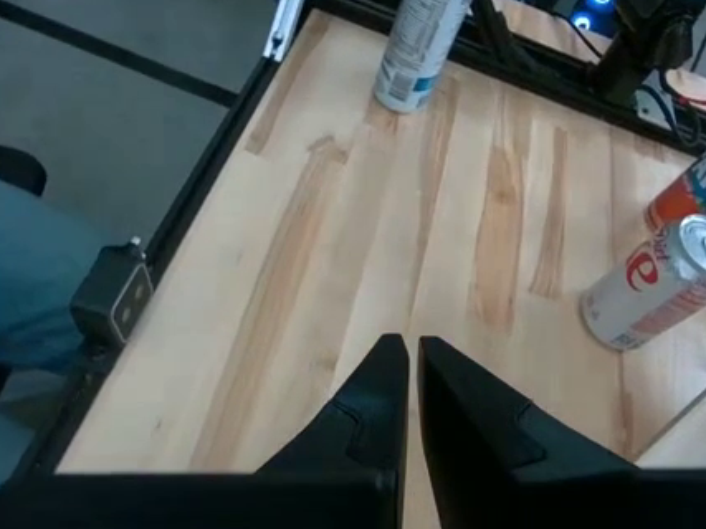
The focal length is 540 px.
depth order the surface at (558, 124) vs the surface at (645, 374) - farther = surface at (558, 124)
distance camera to the surface at (156, 4) (cm) = 182.3
the surface at (45, 20) range from camera (cm) = 166.4
lens-to-surface at (627, 364) distance (cm) = 45.0
